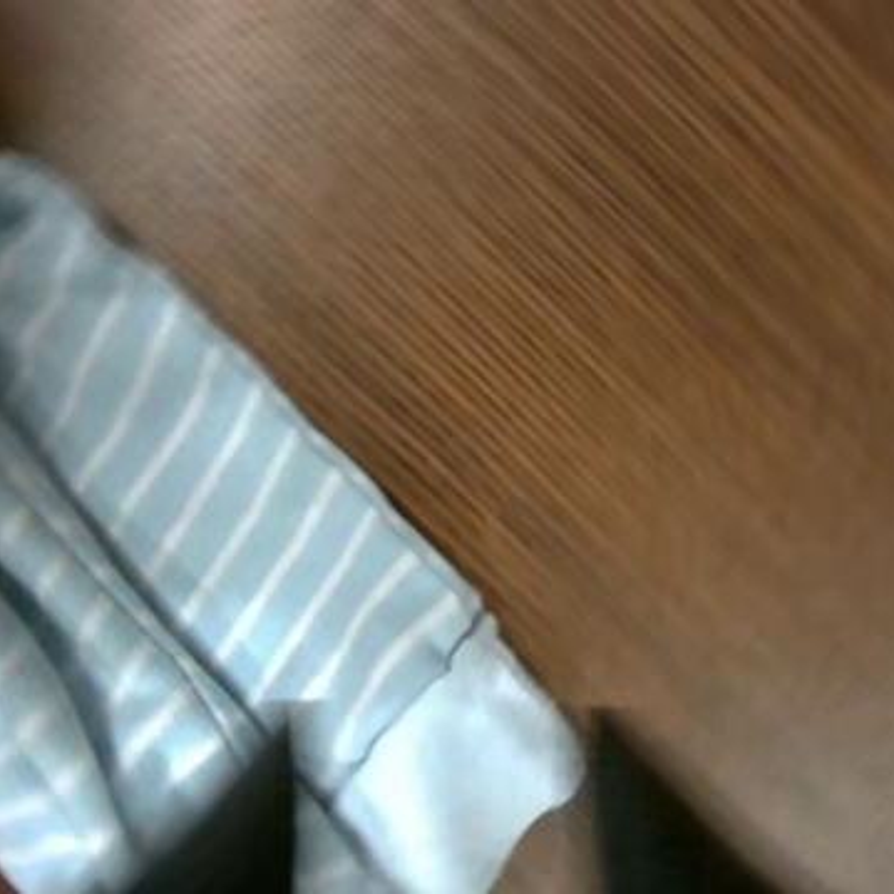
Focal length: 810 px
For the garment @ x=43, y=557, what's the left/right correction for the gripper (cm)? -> 7.7 cm to the left
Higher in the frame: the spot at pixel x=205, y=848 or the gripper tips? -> the gripper tips
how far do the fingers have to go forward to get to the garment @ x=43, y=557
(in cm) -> around 5.1 cm
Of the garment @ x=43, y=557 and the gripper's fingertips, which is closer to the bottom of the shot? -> the gripper's fingertips
